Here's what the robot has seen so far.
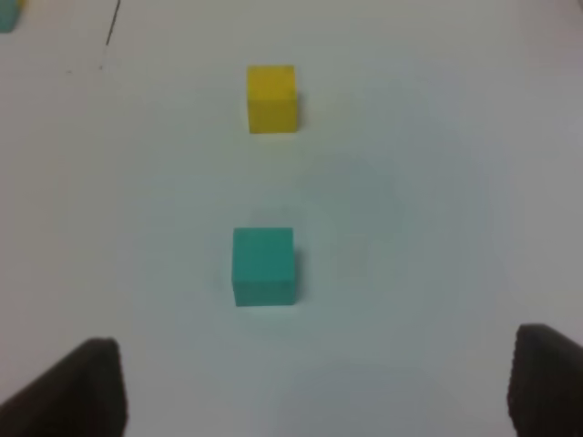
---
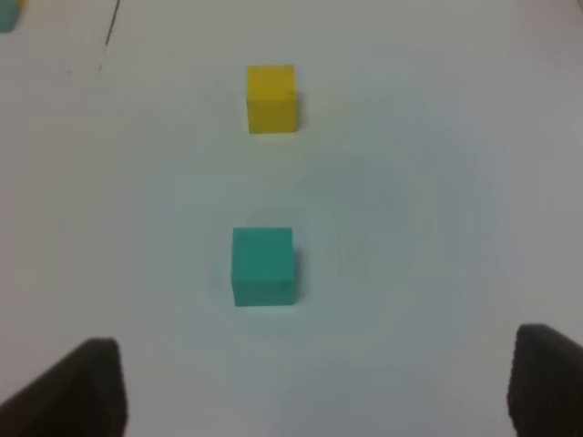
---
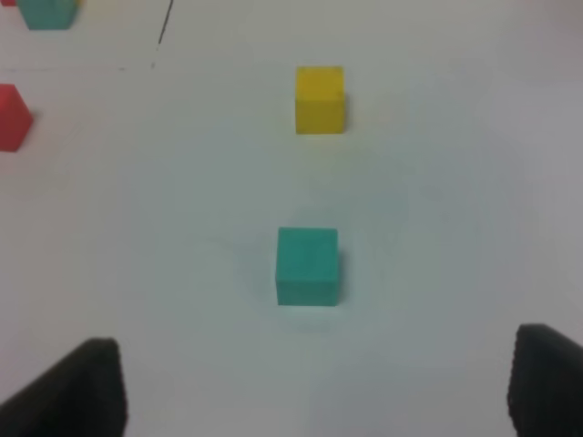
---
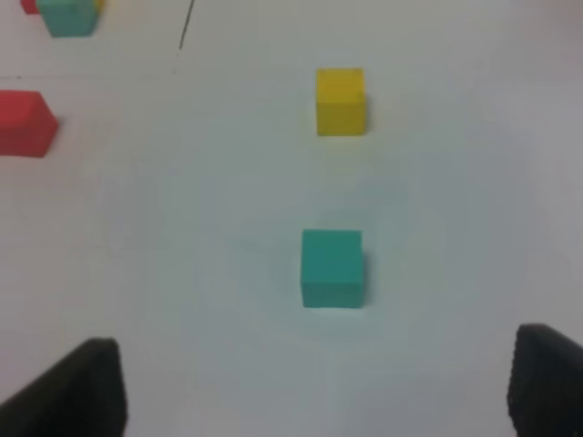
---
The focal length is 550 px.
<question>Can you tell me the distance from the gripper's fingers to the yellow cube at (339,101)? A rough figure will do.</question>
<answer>35 cm</answer>
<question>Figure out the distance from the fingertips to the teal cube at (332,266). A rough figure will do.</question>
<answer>24 cm</answer>
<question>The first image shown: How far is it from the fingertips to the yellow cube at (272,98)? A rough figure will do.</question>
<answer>35 cm</answer>
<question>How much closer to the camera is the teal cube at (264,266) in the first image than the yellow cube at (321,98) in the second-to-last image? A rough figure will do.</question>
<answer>9 cm</answer>
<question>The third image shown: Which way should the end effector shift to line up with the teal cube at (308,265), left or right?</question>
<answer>right</answer>
